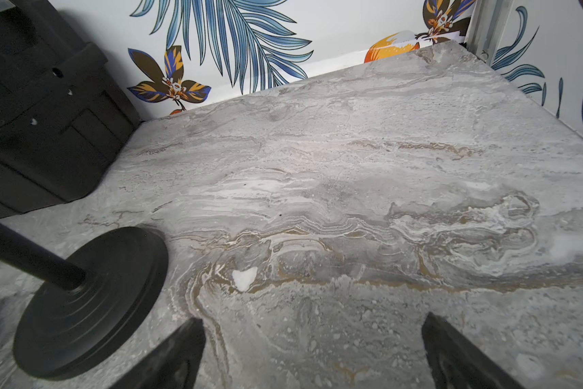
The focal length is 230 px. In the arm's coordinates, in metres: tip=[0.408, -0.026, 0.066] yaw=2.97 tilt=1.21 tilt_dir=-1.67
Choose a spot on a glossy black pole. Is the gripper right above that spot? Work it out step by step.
Glossy black pole: pixel (46, 265)
Going straight down, the gripper lands at: (337, 360)
Error right in the picture ≈ -0.202 m
Error up in the picture ≈ 0.051 m
Picture right, in the arm's axes = (cos(yaw), sin(yaw)) = (cos(2.97), sin(2.97)) = (-0.985, 0.171)
Picture up, in the arm's axes = (-sin(yaw), cos(yaw)) = (-0.171, -0.985)
Move = error right × picture right + error up × picture up = -0.202 × (-0.985, 0.171) + 0.051 × (-0.171, -0.985) = (0.190, -0.085) m
Target = tip + move = (0.408, -0.026) + (0.190, -0.085) = (0.598, -0.111) m
Distance to move = √(0.190² + (-0.085)²) = 0.208 m
Lined up (within 0.02 m)? 0.208 ≥ 0.02, so no
